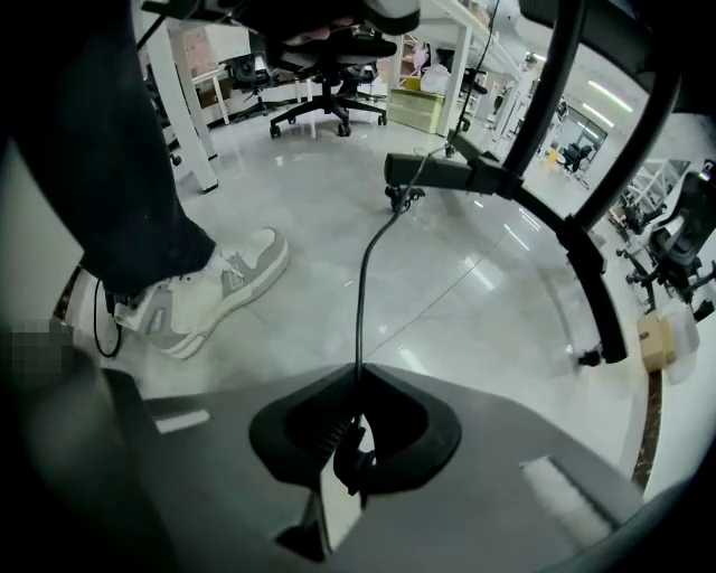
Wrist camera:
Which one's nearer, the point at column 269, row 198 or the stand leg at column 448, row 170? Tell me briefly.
The stand leg at column 448, row 170, it seems.
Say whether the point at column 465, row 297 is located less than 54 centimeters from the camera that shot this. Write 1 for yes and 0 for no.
1
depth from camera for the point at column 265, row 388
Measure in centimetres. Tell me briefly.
It's roughly 15.9 centimeters from the lens.
